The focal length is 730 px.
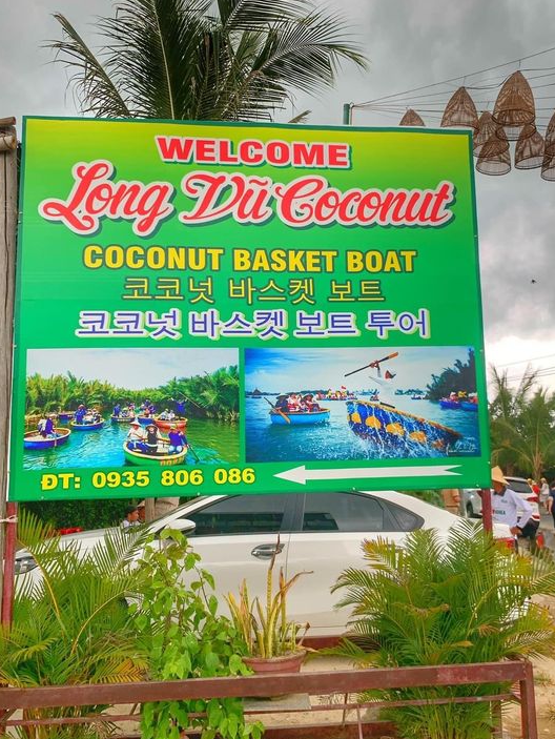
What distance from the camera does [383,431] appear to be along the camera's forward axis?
181 inches

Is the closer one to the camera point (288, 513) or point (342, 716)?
point (342, 716)

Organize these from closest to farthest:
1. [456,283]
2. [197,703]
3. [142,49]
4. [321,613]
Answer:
1. [197,703]
2. [456,283]
3. [321,613]
4. [142,49]

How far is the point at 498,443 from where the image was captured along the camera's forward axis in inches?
1217

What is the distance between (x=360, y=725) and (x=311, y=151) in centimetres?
342

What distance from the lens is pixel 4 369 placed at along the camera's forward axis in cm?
434

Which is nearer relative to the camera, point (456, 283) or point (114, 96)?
point (456, 283)

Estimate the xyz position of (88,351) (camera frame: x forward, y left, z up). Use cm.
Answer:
(438, 113, 11)

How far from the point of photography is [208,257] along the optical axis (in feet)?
14.8

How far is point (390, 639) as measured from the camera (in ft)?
14.0

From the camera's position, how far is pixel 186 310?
4452 millimetres

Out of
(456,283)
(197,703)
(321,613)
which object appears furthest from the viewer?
(321,613)

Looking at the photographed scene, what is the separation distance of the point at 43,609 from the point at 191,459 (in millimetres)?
1156

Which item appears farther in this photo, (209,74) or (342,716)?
(209,74)

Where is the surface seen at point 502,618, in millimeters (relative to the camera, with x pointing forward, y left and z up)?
(4174, -1292, -1425)

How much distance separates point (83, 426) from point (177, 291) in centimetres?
98

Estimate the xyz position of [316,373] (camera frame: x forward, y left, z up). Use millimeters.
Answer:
(4561, -248, -26)

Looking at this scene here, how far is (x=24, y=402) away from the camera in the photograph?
4.31 meters

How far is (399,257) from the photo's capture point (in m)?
4.70

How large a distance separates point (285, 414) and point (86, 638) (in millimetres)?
1683

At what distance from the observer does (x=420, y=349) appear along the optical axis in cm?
467

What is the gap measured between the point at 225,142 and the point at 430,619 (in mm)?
3137

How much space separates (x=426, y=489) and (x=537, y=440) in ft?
80.0
